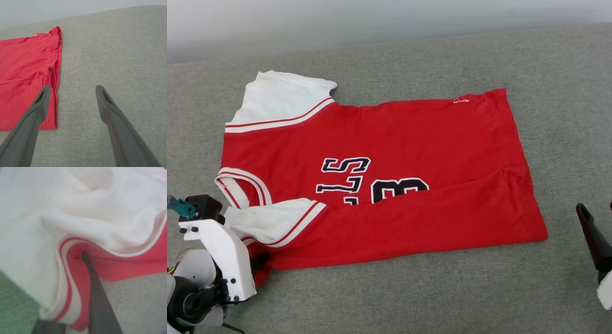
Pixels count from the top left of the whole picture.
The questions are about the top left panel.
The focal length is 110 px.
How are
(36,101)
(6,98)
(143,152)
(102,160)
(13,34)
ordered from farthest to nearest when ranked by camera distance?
1. (13,34)
2. (6,98)
3. (102,160)
4. (36,101)
5. (143,152)

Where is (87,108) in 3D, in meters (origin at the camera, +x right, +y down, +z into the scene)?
(0.005, 0.038, 0.176)

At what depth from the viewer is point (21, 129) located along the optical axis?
6.2cm

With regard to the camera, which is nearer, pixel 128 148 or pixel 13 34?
pixel 128 148

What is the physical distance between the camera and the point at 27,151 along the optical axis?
59 mm

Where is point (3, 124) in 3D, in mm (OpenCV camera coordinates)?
(-127, 66, 167)

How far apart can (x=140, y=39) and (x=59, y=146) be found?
255mm

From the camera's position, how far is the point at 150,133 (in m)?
0.157

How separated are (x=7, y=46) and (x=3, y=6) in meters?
0.310

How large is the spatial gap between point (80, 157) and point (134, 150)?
4.39 inches

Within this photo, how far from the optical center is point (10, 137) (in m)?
0.057

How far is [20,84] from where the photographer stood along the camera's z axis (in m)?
0.202

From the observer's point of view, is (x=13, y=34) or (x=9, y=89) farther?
(x=13, y=34)

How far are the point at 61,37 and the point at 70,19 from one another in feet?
0.346

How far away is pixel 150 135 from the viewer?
15.7 cm

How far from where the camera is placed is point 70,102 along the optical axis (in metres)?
0.182

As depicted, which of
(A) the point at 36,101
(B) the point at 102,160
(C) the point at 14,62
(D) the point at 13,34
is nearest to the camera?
(A) the point at 36,101

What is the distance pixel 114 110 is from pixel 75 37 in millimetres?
235

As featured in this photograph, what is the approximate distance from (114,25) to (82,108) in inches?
8.94

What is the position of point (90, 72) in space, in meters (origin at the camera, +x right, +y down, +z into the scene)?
(0.012, -0.021, 0.210)

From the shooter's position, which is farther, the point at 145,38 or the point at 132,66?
the point at 145,38

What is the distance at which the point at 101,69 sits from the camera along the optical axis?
0.212 meters

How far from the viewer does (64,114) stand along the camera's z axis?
0.173 meters
